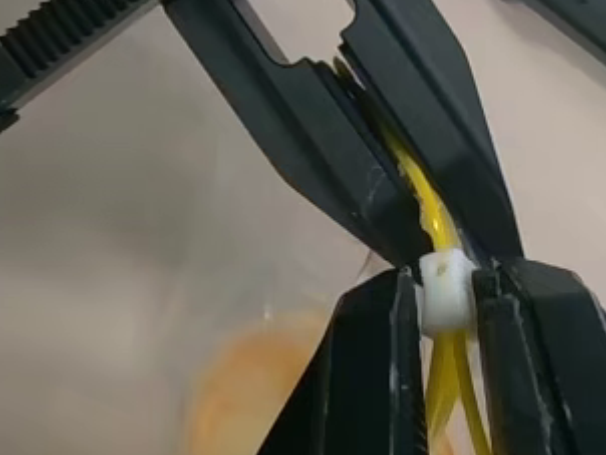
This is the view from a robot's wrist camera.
Comparing the spot at pixel 71,431 with the spot at pixel 424,17, the nearer to the camera is the spot at pixel 424,17.
The depth of the spot at pixel 167,227 minus the depth of the spot at pixel 388,277 comes out to 6.0 in.
The camera is separated from the spot at pixel 528,9 by 20.1 in.
The estimated distance from the spot at pixel 388,277 to the spot at pixel 424,17 is 2.0 in.
In camera coordinates, the spot at pixel 113,271 has a depth of 9.0 in.
Looking through the camera, the spot at pixel 602,373 is about 2.7 in away.
As the crow flies, the spot at pixel 528,9 to the spot at pixel 167,227 is 14.0 in.
The spot at pixel 71,431 and the spot at pixel 113,271 sit about 1.8 in from each other.
